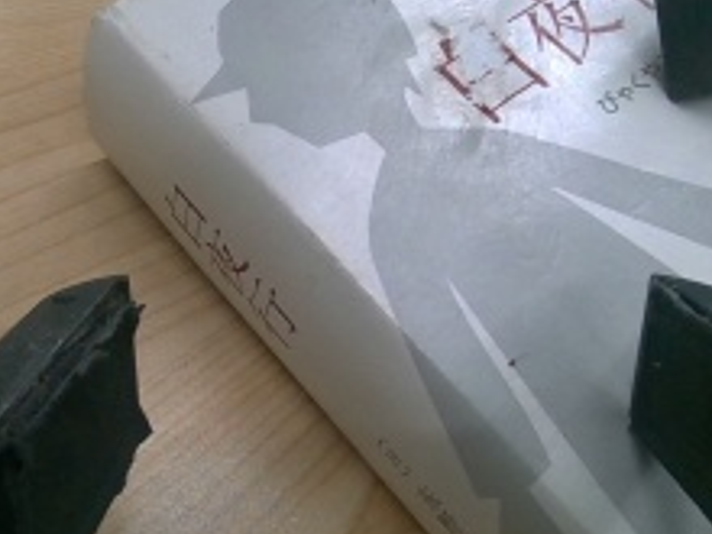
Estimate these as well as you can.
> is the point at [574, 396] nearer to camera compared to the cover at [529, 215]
Yes.
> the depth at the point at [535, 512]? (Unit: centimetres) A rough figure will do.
The point at [535, 512] sits about 10 cm away.
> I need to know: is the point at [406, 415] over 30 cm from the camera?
No.
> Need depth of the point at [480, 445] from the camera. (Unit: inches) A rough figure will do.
Roughly 4 in from the viewpoint.
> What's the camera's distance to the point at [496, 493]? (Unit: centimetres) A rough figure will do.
The point at [496, 493] sits about 11 cm away.
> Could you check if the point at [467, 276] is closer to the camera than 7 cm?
No.
